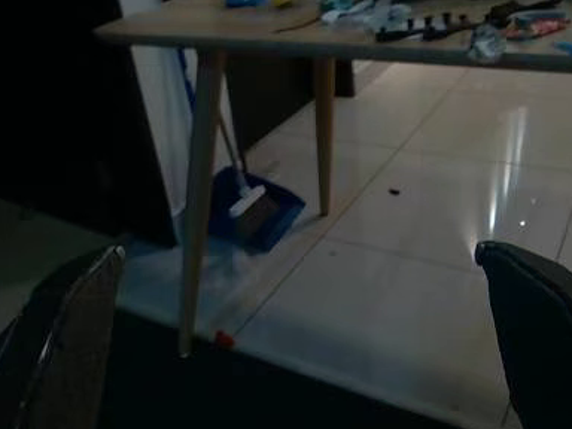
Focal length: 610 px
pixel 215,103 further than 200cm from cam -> no
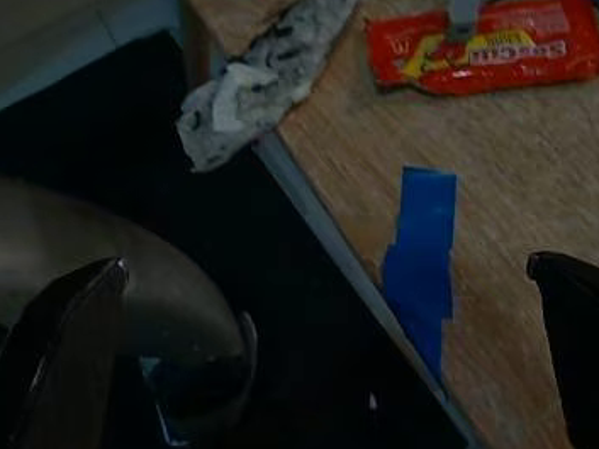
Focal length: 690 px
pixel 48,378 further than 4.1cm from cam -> yes
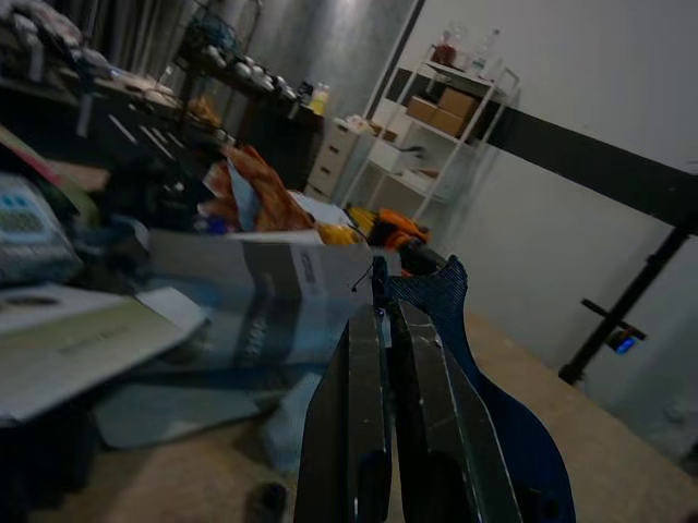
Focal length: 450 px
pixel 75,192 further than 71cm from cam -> no
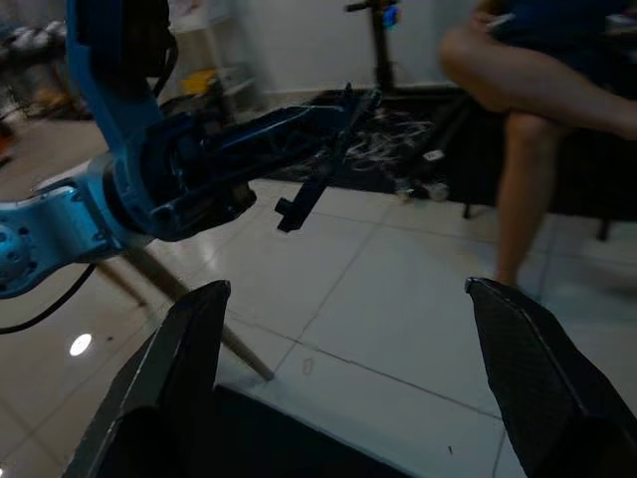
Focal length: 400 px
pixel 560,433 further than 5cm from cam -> yes
